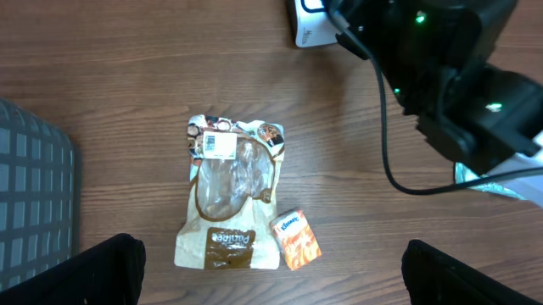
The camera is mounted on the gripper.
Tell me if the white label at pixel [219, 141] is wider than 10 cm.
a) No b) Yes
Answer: a) No
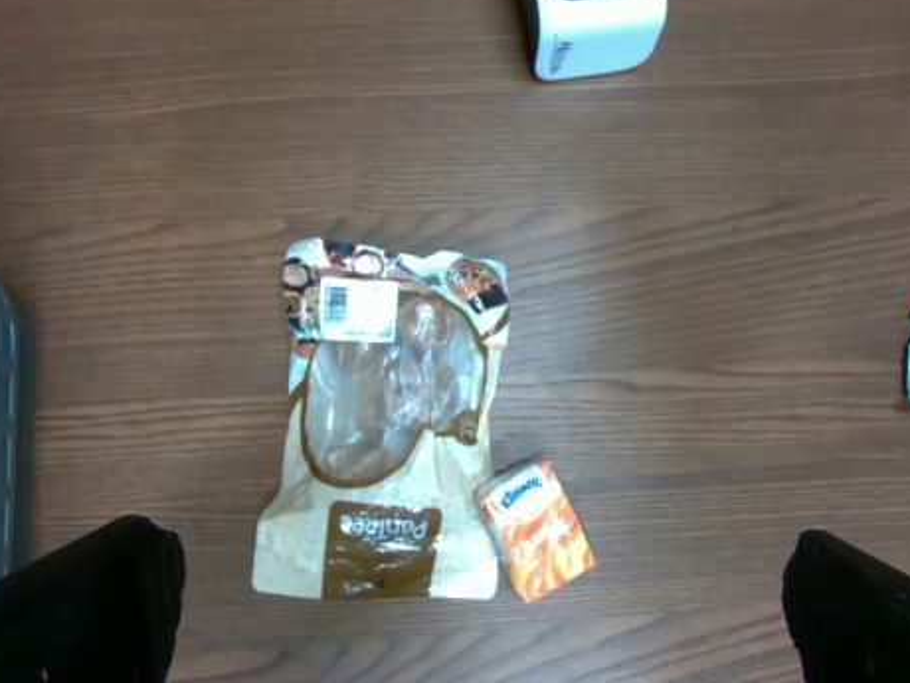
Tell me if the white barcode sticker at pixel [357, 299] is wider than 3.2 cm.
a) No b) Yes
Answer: b) Yes
